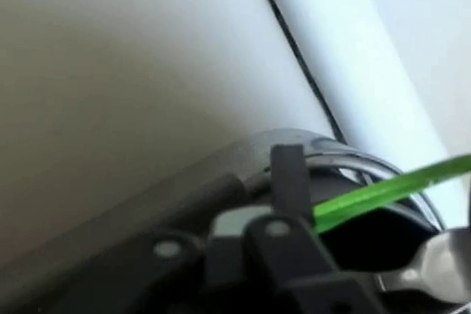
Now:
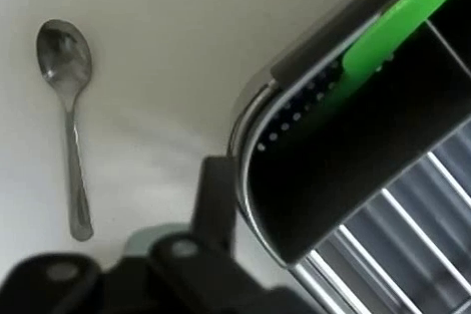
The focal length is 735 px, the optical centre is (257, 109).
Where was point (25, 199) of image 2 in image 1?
out of view
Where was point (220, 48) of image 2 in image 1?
out of view
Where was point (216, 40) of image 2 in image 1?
out of view
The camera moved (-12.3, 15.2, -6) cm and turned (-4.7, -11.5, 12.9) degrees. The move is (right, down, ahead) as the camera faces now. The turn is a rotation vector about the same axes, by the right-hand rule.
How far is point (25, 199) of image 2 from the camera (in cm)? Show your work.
Match in image 1: out of view, so can't triangulate
Depth ≈ 43.5 cm
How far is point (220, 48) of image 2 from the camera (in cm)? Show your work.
Match in image 1: out of view, so can't triangulate
Depth ≈ 42.6 cm
